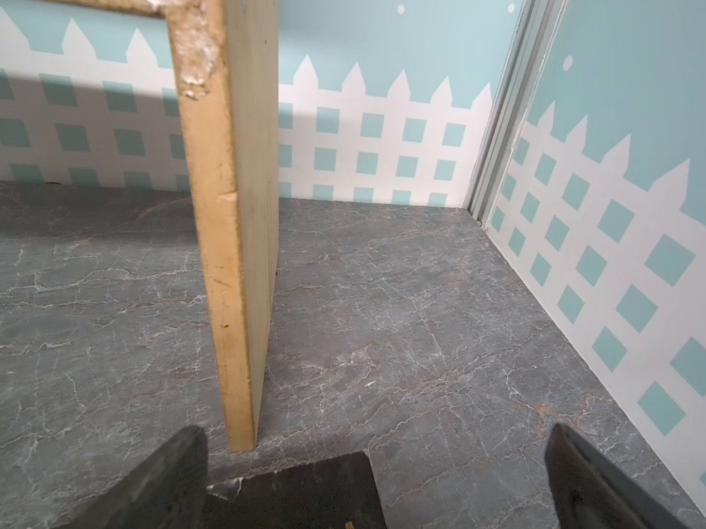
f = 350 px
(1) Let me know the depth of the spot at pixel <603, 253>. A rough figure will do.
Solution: approximately 326 millimetres
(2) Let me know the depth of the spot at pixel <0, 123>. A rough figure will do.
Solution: approximately 416 millimetres
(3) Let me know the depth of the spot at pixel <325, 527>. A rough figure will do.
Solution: approximately 143 millimetres
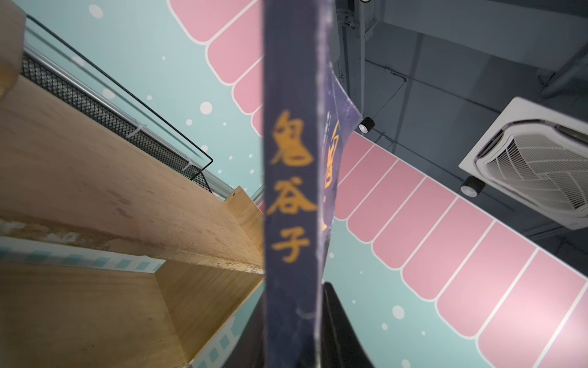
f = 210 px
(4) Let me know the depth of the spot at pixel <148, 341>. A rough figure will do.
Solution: approximately 349 millimetres
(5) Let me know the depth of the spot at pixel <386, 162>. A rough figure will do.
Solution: approximately 757 millimetres
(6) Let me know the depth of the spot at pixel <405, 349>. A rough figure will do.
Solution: approximately 544 millimetres
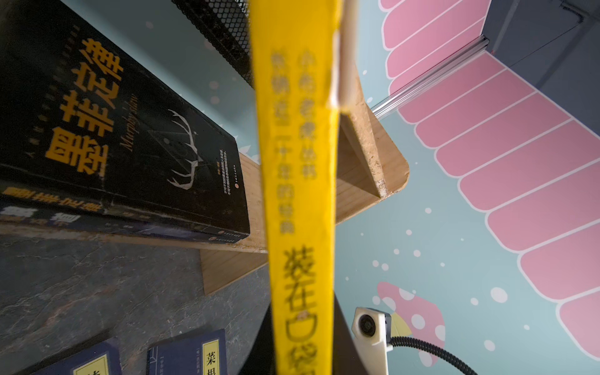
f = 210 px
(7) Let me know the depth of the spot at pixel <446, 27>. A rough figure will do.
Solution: approximately 594 millimetres
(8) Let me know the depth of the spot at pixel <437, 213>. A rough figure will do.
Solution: approximately 601 millimetres
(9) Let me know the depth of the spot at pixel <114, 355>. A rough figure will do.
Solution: approximately 277 millimetres
